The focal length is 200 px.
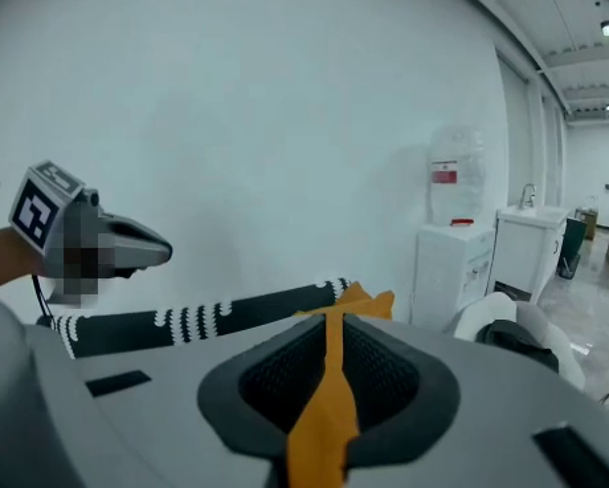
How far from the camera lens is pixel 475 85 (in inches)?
31.42

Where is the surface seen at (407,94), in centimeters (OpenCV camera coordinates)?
(48.7, -71.7, 72.8)

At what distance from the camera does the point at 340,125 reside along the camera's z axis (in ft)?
2.338

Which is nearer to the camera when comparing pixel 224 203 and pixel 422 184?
pixel 224 203

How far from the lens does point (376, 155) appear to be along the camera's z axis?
2.577 feet

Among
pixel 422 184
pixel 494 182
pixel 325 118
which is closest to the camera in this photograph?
pixel 325 118

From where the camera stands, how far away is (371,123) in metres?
0.737

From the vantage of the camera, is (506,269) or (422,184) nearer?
(422,184)

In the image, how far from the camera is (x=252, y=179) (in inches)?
27.60

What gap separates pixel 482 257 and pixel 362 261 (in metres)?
0.572

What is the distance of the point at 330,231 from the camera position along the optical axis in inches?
32.74

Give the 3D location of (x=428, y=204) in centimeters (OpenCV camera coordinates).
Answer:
(65.5, -19.5, 92.6)

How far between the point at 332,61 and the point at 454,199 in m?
0.793

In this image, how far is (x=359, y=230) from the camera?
86.5cm

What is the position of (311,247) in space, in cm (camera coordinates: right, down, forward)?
(3.0, 1.4, 83.0)

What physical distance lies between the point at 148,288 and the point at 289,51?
108.5cm

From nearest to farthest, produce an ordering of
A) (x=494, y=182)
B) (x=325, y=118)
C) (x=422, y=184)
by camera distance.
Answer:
(x=325, y=118), (x=422, y=184), (x=494, y=182)

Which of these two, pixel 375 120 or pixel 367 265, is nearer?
pixel 375 120

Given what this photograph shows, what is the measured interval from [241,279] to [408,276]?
844mm

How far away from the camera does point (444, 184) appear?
719mm

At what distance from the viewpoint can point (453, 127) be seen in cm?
62.6

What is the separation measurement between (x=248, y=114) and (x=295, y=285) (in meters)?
0.699

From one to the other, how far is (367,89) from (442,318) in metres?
1.144
